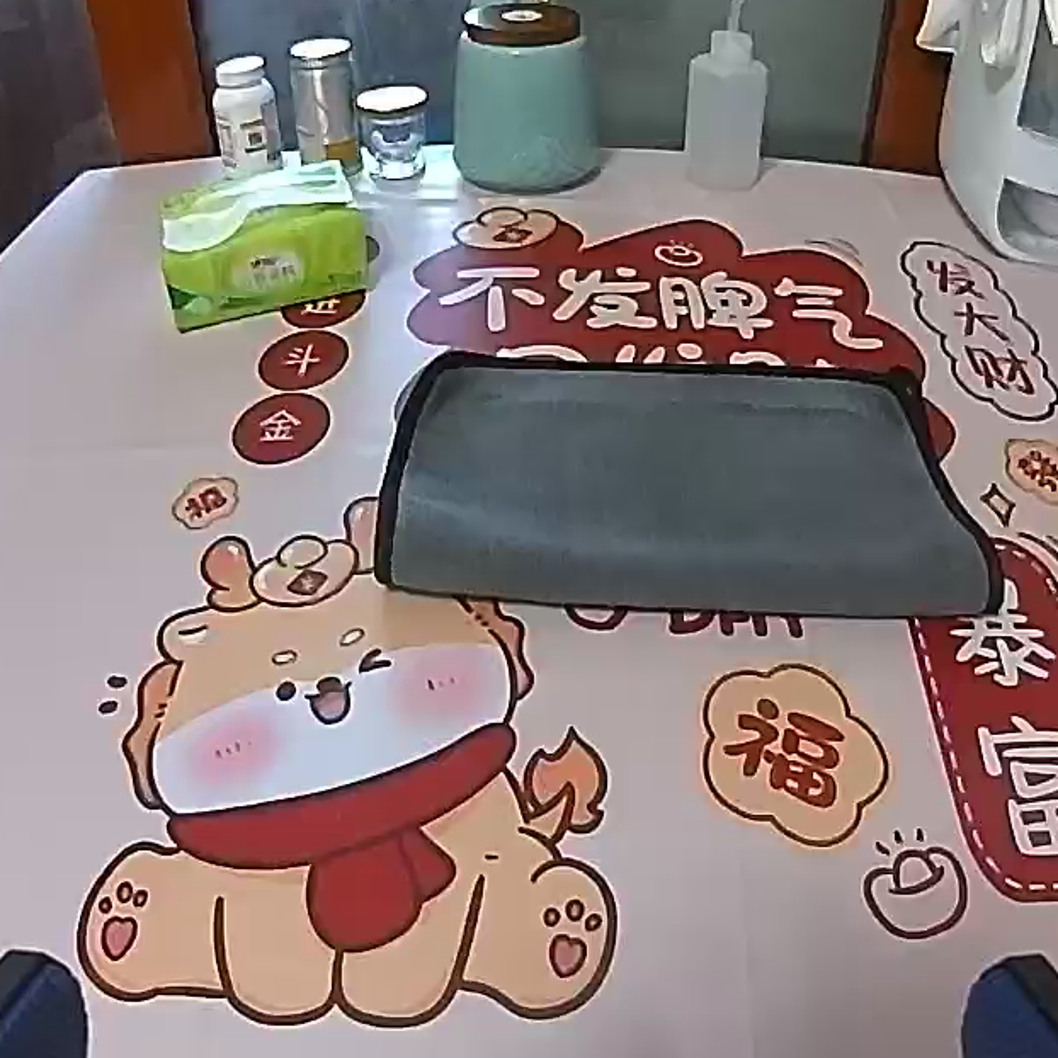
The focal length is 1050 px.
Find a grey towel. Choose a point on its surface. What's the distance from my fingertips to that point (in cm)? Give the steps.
Where the fingertips would meet: at (510, 940), depth ≈ 13.1 cm
Grey towel: at (682, 494), depth ≈ 51.4 cm
Forward = object depth - fingertip depth = 51.4 - 13.1 = 38.3 cm
Right of the fingertips ≈ 8.5 cm
Down from the fingertips ≈ -12.1 cm
Straight-line distance = √(forward² + right² + down²) = √(38.3² + 8.5² + (-12.1)²) = 41.1 cm
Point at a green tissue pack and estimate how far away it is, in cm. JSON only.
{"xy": [266, 242], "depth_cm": 61.9}
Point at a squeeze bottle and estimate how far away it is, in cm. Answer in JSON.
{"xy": [725, 102], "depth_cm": 71.8}
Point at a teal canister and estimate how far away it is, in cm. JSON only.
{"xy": [529, 102], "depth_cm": 70.3}
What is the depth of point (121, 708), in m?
0.457
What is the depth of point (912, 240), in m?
0.729
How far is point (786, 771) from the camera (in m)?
0.430
